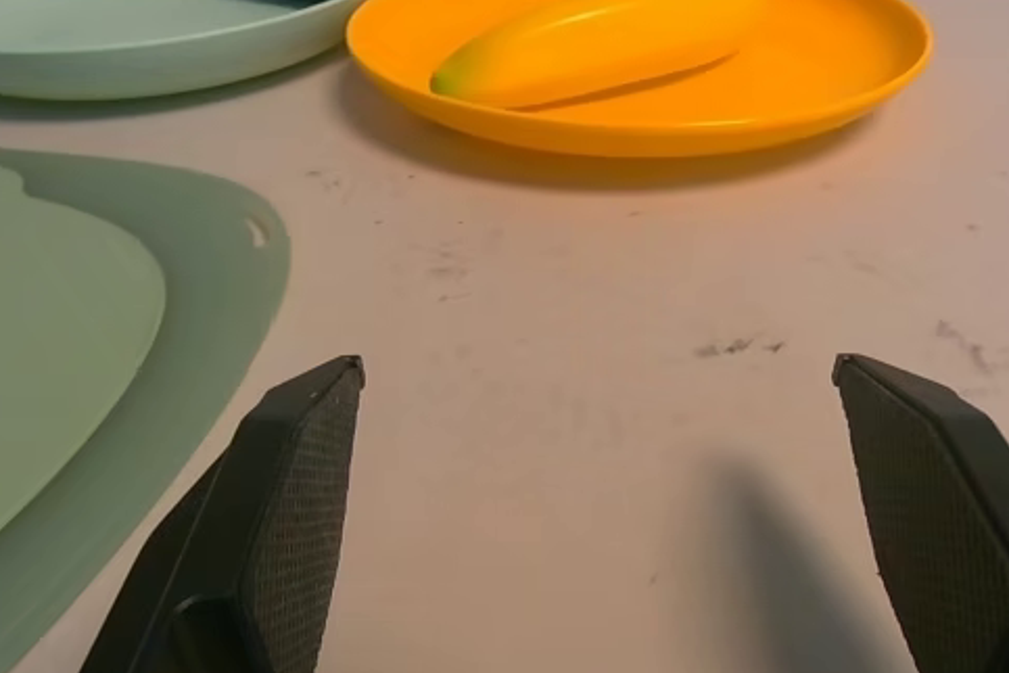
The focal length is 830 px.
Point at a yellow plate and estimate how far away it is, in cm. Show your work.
Location: (836, 44)
Edge pixels: (352, 50), (930, 50)
Span in the image = 930 - 352 = 578 px
Actual span ≈ 17.8 cm
Distance from the camera = focal length · actual span / span in the image = 830 · 17.8 / 578 = 25.6 cm
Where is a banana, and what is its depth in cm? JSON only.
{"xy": [669, 24], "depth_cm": 25.7}
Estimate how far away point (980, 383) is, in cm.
16.4
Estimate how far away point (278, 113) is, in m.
0.279
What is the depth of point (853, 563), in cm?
13.3
